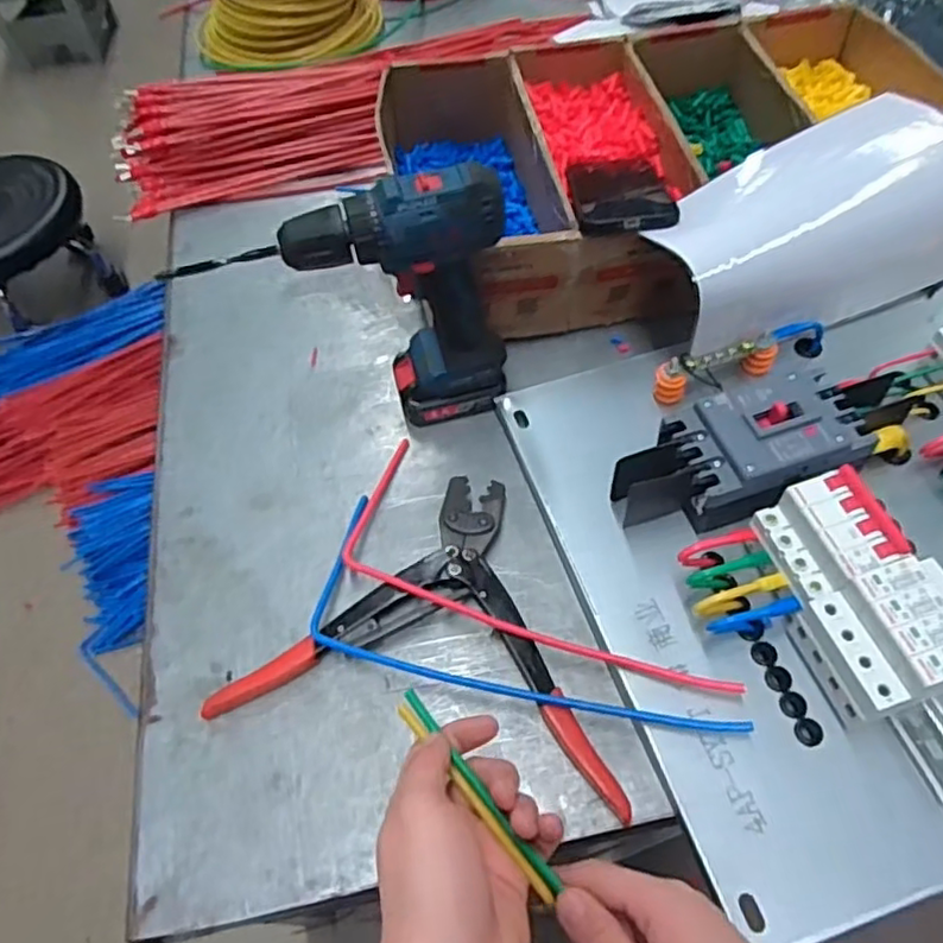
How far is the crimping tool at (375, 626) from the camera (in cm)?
53.4
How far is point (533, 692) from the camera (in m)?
0.487
